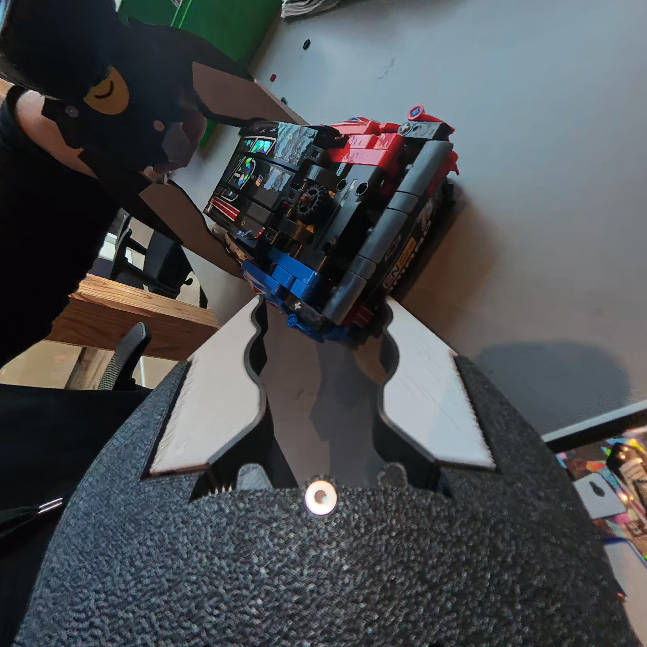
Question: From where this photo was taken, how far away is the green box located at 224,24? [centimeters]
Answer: 42.8

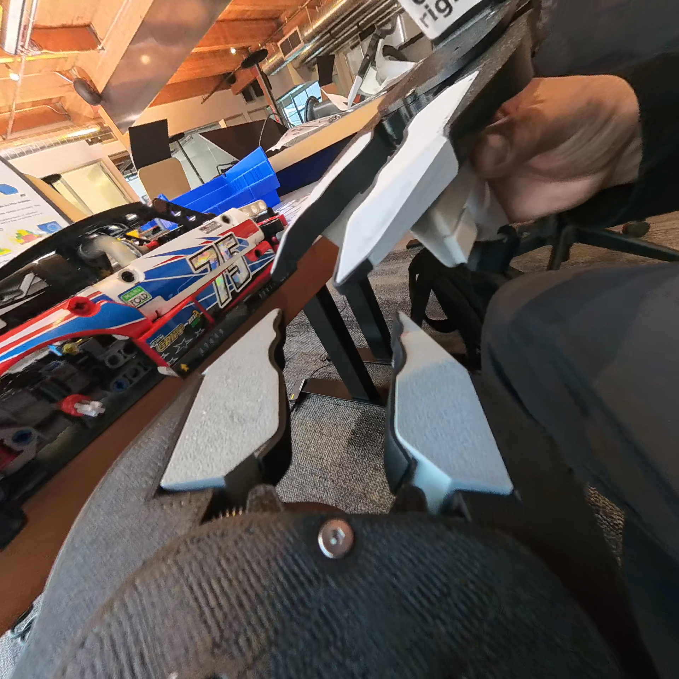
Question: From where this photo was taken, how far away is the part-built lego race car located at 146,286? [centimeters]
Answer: 12.4

